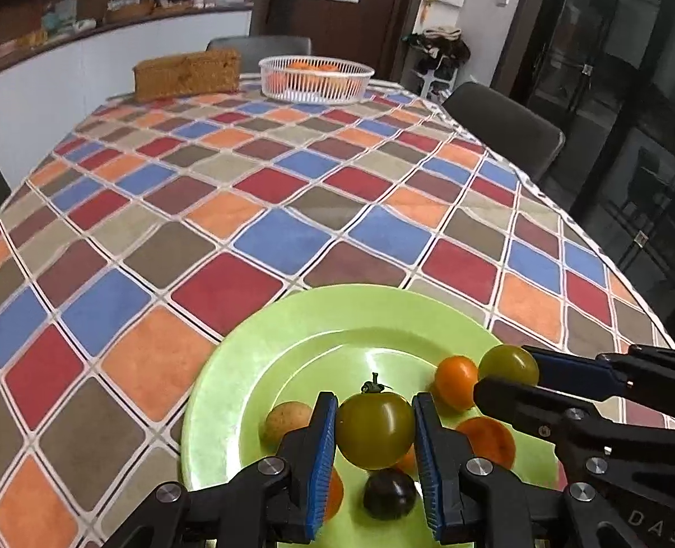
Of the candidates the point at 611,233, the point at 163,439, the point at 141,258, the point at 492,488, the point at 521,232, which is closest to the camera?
the point at 492,488

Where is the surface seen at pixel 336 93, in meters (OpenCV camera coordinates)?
(-0.012, -0.399, 0.684)

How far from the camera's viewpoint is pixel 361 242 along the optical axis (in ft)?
1.052

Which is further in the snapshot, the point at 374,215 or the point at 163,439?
the point at 374,215

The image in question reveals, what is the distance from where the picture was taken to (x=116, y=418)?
0.168m

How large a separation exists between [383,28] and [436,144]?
193.9 cm

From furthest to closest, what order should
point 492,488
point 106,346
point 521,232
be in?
point 521,232, point 106,346, point 492,488

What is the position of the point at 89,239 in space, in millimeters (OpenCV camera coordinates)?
(-255, -43, 286)

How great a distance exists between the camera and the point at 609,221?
3.541 feet

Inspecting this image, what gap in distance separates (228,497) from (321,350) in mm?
155

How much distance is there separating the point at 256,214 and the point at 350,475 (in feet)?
0.842

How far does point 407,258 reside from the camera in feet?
1.025

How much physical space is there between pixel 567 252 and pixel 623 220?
1.057 meters

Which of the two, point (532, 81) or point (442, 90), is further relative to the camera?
point (442, 90)

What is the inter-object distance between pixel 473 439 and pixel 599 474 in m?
0.096

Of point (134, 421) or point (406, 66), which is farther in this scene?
point (406, 66)

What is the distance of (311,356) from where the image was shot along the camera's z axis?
213 millimetres

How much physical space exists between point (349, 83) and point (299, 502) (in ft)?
2.490

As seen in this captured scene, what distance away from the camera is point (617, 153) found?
0.981 metres

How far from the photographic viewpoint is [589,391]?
117 millimetres

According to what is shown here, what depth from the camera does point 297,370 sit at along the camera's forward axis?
0.673ft

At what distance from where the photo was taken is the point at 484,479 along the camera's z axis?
0.063 m

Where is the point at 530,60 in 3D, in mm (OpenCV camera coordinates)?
(960, -1177, 1359)
